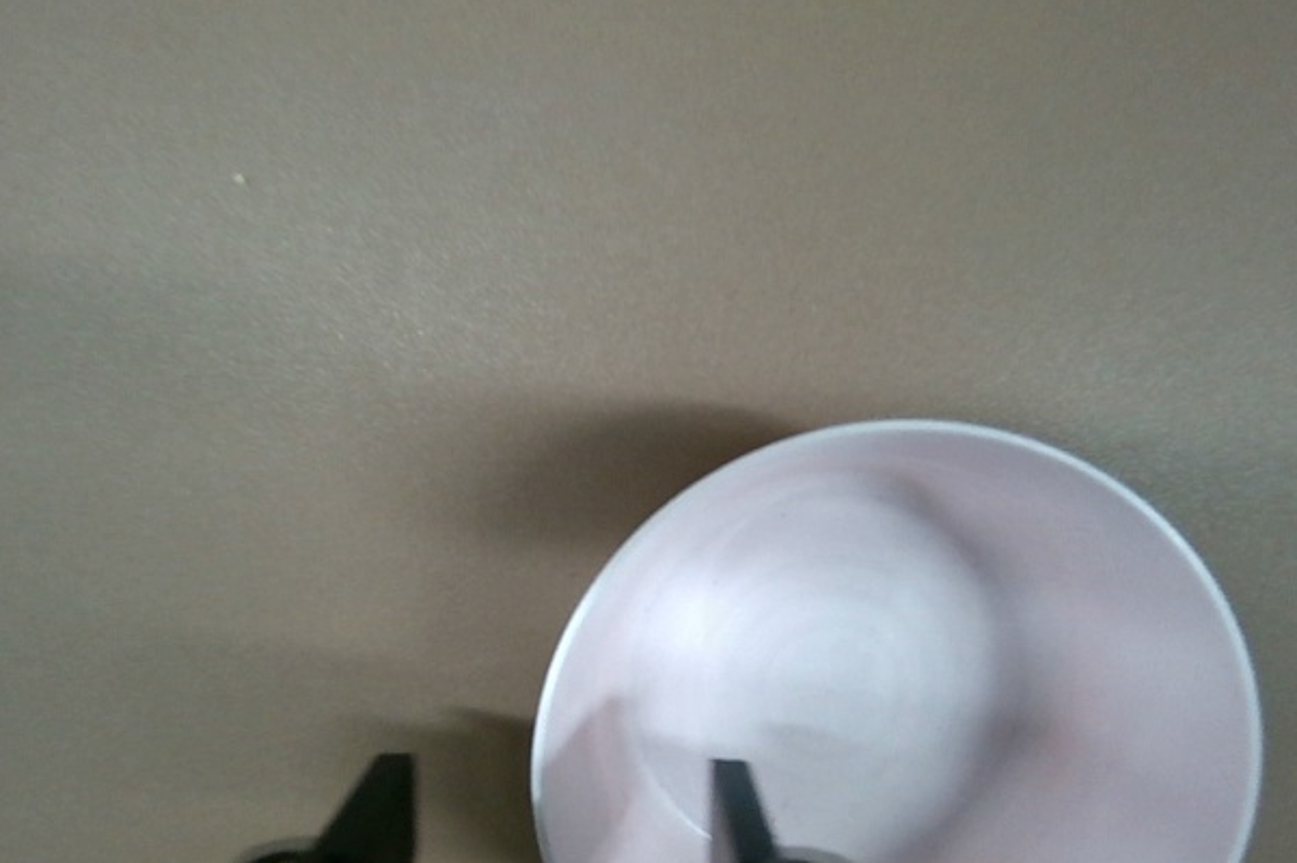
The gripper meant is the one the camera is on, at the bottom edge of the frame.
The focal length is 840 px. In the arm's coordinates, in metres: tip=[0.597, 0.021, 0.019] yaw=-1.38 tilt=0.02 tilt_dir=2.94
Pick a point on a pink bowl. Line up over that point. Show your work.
Pink bowl: pixel (907, 680)
Going straight down, the gripper lands at: (560, 832)
Error right in the picture ≈ 0.074 m
Error up in the picture ≈ 0.024 m
Picture right, in the arm's axes = (cos(yaw), sin(yaw)) = (cos(-1.38), sin(-1.38)) = (0.190, -0.982)
Picture up, in the arm's axes = (-sin(yaw), cos(yaw)) = (0.982, 0.190)
Move = error right × picture right + error up × picture up = 0.074 × (0.190, -0.982) + 0.024 × (0.982, 0.190) = (0.038, -0.068) m
New position = tip + move = (0.597, 0.021) + (0.038, -0.068) = (0.635, -0.047) m
Distance to move = √(0.038² + (-0.068)²) = 0.078 m
Lined up before moving (within 0.02 m)? 0.078 ≥ 0.02, so no
